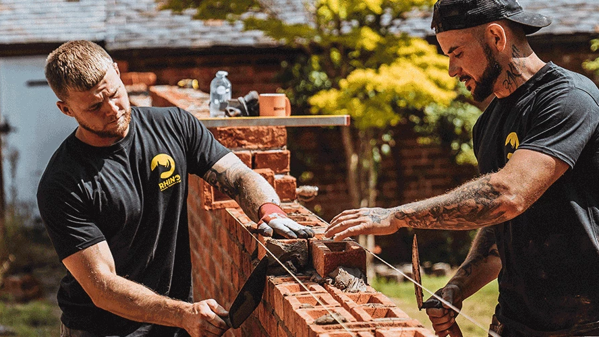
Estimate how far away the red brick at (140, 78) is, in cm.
918.0
